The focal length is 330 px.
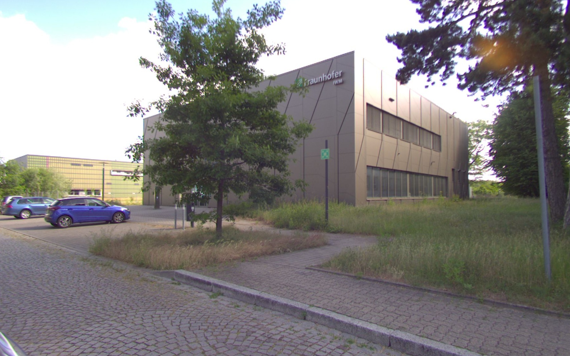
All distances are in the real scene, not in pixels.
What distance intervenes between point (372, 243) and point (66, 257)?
8361 millimetres

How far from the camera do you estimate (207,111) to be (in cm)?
780

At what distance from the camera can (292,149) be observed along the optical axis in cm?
983

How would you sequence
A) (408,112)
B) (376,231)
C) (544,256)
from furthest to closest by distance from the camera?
1. (408,112)
2. (376,231)
3. (544,256)

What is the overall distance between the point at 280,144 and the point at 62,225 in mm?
13219

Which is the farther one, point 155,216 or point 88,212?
point 155,216

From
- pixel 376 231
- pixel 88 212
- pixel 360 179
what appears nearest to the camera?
pixel 376 231

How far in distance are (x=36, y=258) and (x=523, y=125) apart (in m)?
50.6

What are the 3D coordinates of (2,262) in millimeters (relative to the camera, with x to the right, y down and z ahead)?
(-6589, 1910, 7523)

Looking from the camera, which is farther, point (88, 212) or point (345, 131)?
point (345, 131)

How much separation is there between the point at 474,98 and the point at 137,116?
942 centimetres

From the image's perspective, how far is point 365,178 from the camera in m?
21.4

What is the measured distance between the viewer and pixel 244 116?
9.20 meters

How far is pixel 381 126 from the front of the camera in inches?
944

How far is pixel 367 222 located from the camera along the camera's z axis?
12.6 m

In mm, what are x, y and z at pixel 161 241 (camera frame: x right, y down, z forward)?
(-3751, 1885, 9944)

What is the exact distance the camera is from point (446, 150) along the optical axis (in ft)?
118

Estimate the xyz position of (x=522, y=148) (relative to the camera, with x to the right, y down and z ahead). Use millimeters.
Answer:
(29299, -3486, 41846)

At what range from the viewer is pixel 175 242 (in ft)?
33.8

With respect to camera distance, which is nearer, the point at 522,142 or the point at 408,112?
the point at 408,112

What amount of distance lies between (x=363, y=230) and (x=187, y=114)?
23.6 ft

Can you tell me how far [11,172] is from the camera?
30492 millimetres

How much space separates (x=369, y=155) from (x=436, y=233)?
1269 centimetres
